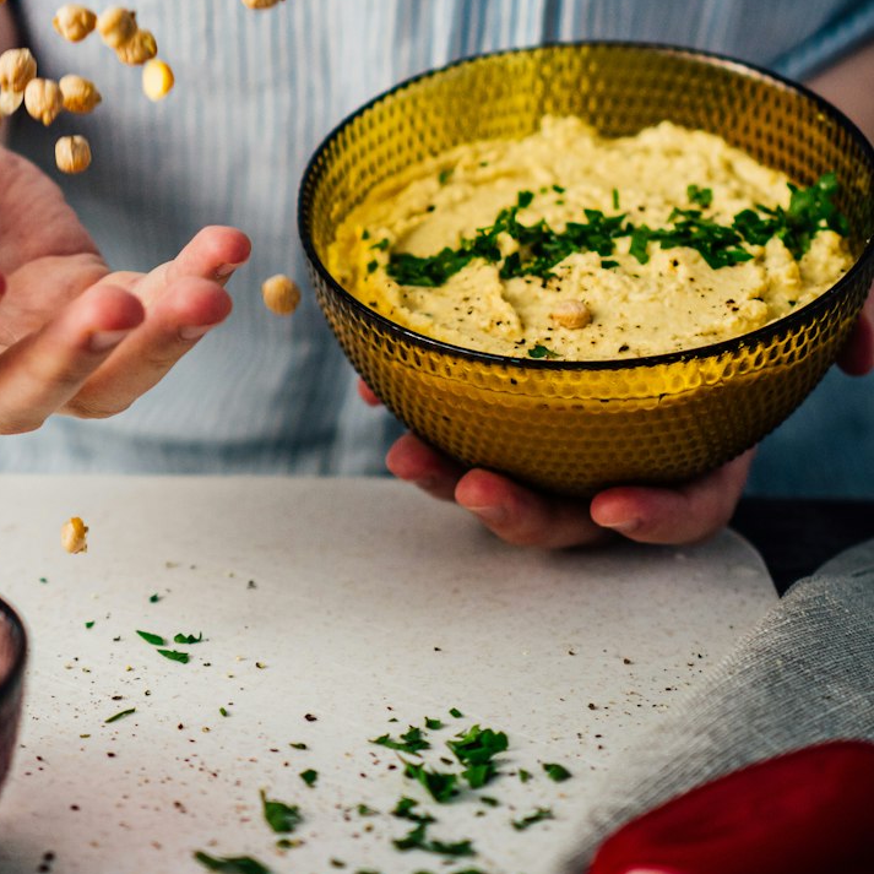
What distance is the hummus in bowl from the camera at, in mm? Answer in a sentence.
From where the picture was taken, the hummus in bowl is about 659mm away.

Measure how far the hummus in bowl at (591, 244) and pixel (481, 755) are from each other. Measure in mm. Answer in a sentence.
Measured point to point, the hummus in bowl at (591, 244) and pixel (481, 755) are 146mm apart.

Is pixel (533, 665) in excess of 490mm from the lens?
yes

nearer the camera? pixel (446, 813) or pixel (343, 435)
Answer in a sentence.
Comparing pixel (446, 813) and pixel (343, 435), the smaller distance from the camera belongs to pixel (446, 813).

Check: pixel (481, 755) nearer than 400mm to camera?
no

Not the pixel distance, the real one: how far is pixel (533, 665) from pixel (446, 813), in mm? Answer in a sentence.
The real-world distance between pixel (533, 665) and pixel (446, 813) is approximately 64mm.

